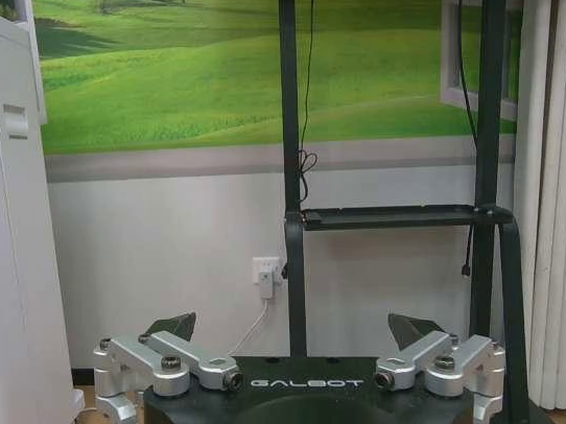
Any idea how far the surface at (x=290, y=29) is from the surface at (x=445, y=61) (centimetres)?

46.0

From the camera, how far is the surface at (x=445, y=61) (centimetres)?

117.7

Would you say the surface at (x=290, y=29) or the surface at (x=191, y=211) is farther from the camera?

surface at (x=191, y=211)

